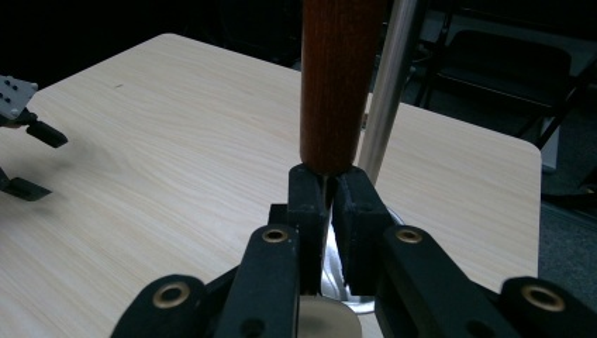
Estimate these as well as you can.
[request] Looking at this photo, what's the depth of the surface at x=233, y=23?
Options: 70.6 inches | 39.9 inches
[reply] 70.6 inches
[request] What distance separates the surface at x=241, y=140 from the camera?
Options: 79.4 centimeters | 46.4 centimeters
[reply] 46.4 centimeters
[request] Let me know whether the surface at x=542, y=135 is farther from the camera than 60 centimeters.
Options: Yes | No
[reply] Yes
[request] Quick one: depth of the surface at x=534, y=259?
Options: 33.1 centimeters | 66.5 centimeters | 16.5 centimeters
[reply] 33.1 centimeters
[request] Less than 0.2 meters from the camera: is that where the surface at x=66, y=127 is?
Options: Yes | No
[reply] No
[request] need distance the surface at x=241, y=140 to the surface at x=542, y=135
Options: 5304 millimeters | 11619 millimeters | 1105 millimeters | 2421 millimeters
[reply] 1105 millimeters
